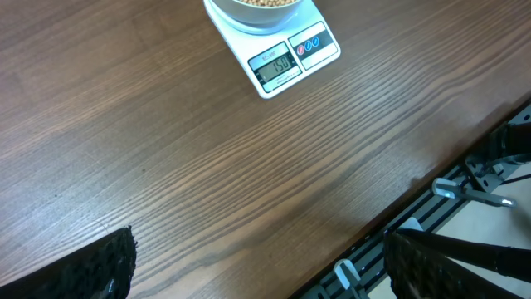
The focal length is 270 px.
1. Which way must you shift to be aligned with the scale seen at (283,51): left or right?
Right.
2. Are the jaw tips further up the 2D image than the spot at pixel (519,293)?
Yes.
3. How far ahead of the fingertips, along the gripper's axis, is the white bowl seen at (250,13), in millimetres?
Approximately 291mm.
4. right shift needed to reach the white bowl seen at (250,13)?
No.
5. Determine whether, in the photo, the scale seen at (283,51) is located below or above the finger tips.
Above.
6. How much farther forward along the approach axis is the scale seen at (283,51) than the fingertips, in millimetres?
Approximately 350mm.
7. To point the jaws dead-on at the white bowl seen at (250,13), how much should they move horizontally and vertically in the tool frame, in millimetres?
Left: 19mm, then up: 78mm.
